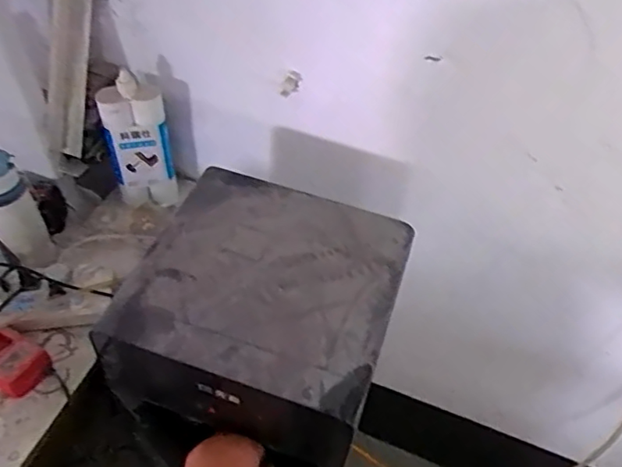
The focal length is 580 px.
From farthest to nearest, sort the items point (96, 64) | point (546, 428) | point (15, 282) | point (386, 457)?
point (386, 457), point (546, 428), point (96, 64), point (15, 282)

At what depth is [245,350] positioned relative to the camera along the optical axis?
0.622 meters

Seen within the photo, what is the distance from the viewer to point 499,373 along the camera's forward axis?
1.112 meters

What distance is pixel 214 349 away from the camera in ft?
2.027

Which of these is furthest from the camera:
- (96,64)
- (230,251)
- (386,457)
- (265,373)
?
(386,457)

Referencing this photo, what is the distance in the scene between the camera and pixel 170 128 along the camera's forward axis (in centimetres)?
102.0

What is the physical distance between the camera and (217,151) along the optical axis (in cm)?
102.9

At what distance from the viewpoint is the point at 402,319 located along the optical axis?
107.4 cm

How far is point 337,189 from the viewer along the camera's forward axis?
3.259ft

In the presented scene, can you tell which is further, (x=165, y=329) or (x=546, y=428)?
(x=546, y=428)

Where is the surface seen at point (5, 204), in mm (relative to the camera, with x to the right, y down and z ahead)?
(-446, -43, 848)

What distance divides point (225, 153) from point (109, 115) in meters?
0.209

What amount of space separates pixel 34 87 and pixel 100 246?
308 mm

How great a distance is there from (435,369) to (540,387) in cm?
19.7

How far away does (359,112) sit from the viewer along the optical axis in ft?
2.902

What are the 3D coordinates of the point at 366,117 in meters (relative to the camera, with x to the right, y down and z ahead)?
(0.085, -0.177, 0.888)

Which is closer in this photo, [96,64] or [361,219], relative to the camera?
[361,219]

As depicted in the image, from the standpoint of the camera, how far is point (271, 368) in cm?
61.2

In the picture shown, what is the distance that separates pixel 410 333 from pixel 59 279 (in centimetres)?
62.1

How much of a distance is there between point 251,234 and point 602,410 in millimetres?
813

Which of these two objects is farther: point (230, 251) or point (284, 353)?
point (230, 251)

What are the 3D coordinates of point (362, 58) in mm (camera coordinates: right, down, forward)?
(69, -235, 781)

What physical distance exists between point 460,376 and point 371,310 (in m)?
0.580
